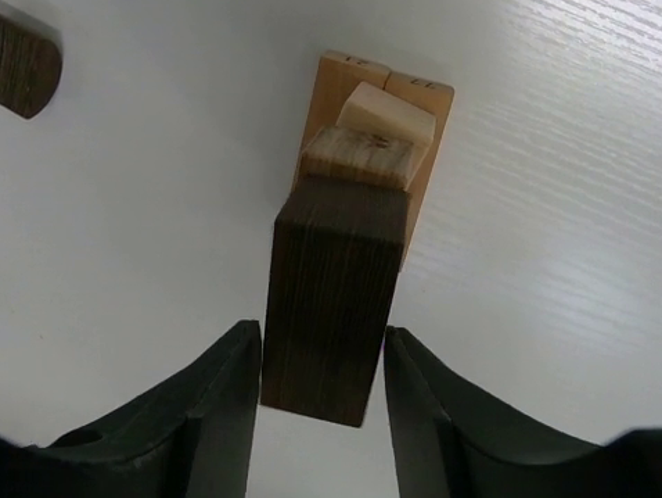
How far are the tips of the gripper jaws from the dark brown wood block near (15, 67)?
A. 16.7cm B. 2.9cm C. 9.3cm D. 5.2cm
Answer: A.
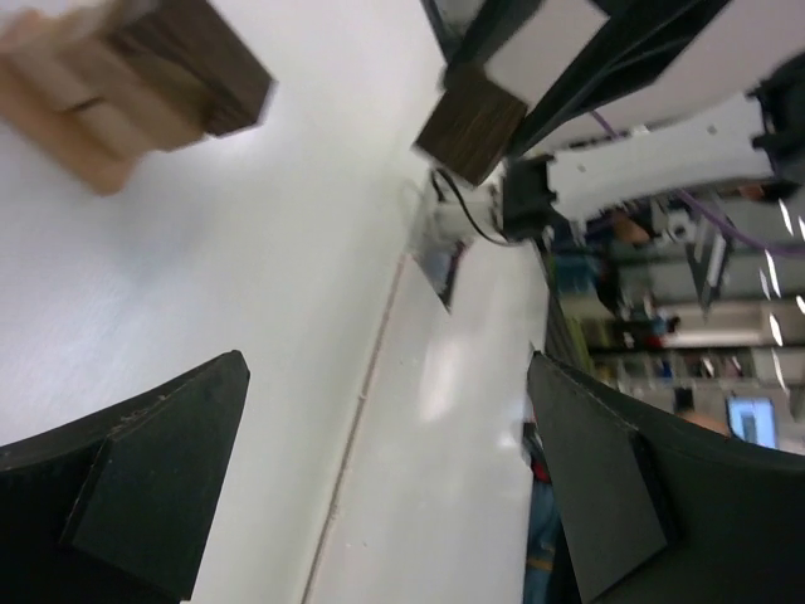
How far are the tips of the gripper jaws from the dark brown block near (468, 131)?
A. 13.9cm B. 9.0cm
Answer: B.
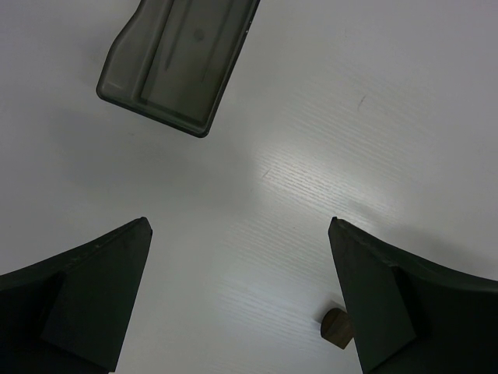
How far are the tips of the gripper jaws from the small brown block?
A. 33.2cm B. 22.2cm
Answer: B.
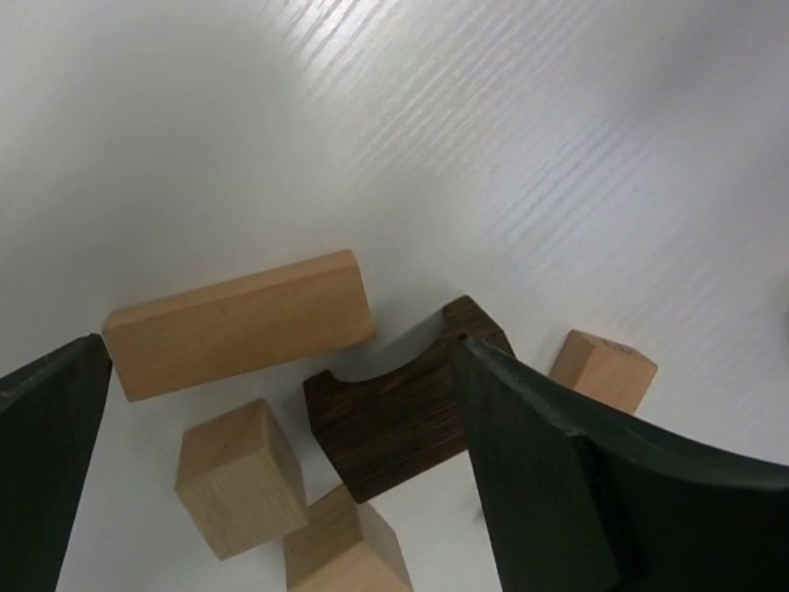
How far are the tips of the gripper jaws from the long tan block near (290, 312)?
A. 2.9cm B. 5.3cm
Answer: A.
